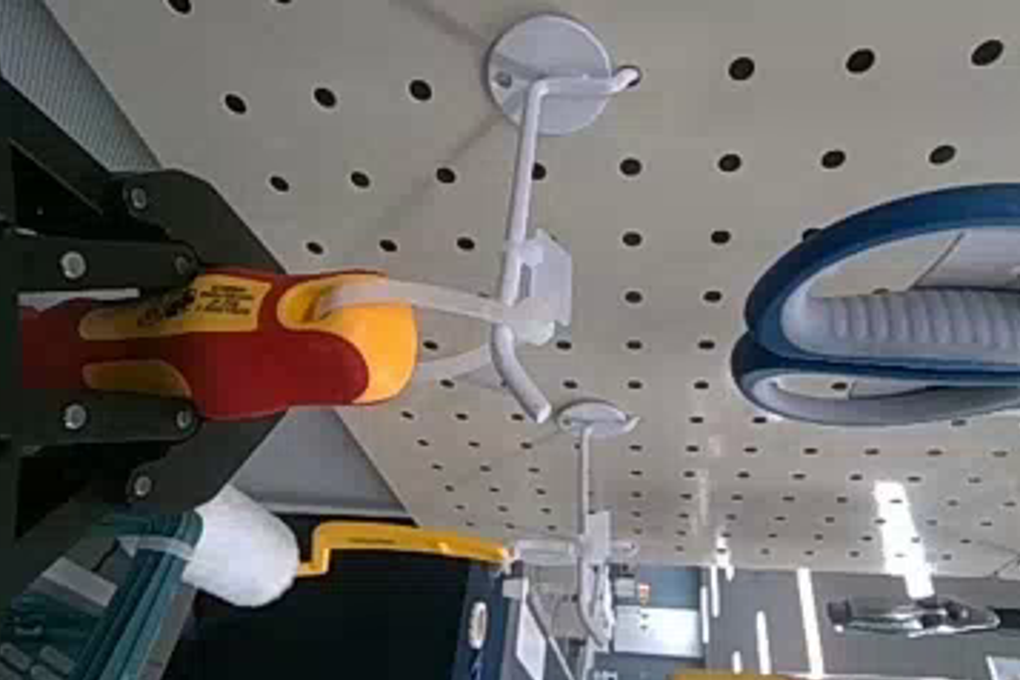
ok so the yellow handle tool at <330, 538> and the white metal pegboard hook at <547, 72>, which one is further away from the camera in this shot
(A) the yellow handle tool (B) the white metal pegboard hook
A
